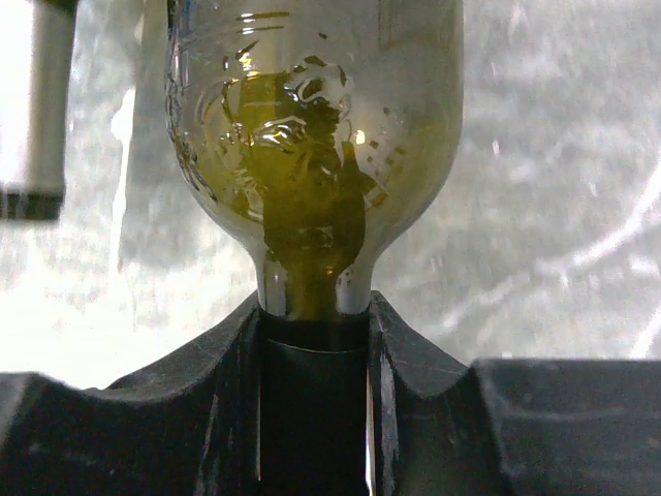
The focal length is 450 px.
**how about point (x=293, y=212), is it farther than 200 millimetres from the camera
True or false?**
false

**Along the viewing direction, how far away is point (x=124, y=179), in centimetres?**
18.8 centimetres

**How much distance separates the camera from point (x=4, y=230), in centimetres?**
20.2 centimetres

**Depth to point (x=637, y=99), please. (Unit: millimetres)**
145 millimetres

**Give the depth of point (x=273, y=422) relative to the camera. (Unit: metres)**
0.116 metres

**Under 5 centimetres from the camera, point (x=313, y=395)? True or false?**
false

